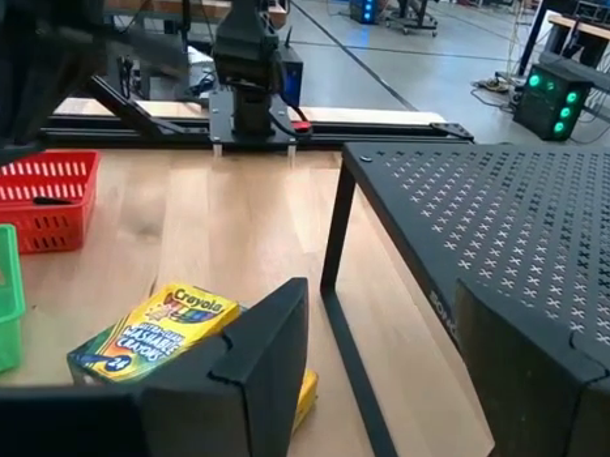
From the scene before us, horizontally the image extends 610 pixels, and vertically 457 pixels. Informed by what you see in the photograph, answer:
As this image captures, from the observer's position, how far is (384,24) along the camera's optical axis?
5.536 metres

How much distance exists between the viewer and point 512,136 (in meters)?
3.059

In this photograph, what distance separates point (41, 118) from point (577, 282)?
1.139ft

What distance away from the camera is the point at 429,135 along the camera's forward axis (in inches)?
28.83

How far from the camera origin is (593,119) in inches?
132.33

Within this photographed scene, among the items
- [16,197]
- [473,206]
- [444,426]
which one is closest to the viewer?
[473,206]

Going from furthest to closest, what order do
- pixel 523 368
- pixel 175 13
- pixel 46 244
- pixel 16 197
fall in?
pixel 175 13, pixel 16 197, pixel 46 244, pixel 523 368

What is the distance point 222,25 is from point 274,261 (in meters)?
0.316

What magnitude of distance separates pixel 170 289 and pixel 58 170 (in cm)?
22.8

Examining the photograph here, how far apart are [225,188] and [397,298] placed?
0.863 feet

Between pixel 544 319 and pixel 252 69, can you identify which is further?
pixel 252 69

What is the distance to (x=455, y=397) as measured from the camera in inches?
12.68

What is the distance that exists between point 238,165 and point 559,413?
0.570 m

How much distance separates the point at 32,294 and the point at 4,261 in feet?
0.113

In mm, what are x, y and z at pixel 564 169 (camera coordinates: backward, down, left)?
(-326, -49, -212)

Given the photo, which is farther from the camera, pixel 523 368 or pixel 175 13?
pixel 175 13

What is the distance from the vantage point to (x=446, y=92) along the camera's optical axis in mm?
3734

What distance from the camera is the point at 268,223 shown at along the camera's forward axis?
49.3 cm

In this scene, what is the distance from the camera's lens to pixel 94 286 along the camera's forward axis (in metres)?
0.392

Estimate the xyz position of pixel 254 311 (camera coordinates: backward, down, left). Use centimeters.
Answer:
(-8.5, 1.6, 1.0)

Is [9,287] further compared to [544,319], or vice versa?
[9,287]

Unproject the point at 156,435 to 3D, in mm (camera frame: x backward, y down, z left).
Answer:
(-38, 18, 13)

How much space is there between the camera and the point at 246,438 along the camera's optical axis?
0.062 metres
